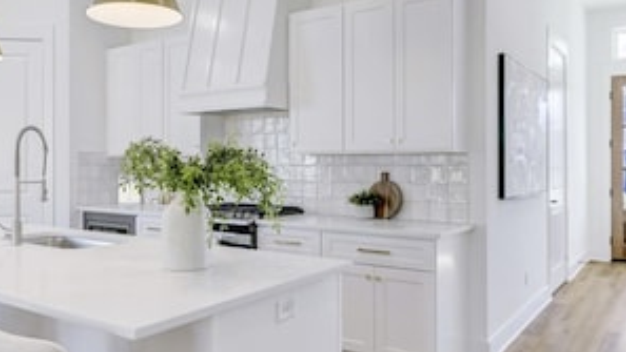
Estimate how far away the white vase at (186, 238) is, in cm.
205.9
